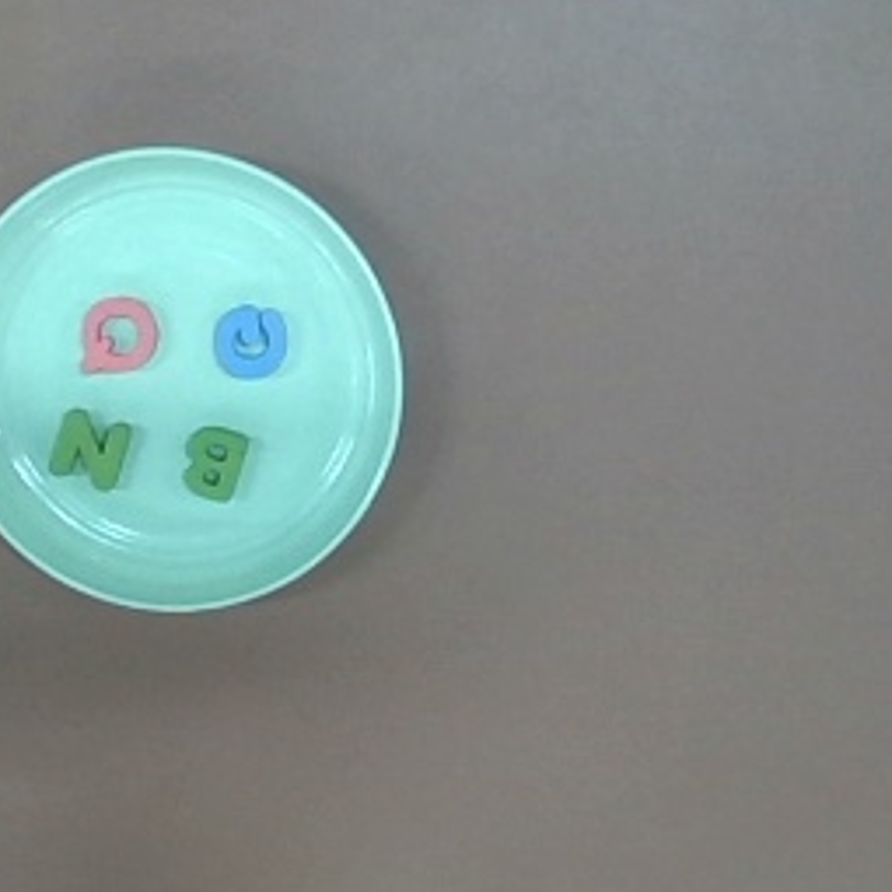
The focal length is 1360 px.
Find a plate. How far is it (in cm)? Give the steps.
Location: (169, 337)
Edge pixels: (169, 148), (169, 610)
Apparent span = 610 − 148 = 462 px
Physical span ≈ 19.8 cm
Distance from the camera = focal length × physical span / apparent span = 1360 × 19.8 / 462 = 58.3 cm
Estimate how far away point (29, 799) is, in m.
0.647
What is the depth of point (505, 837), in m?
0.645
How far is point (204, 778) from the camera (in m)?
0.642
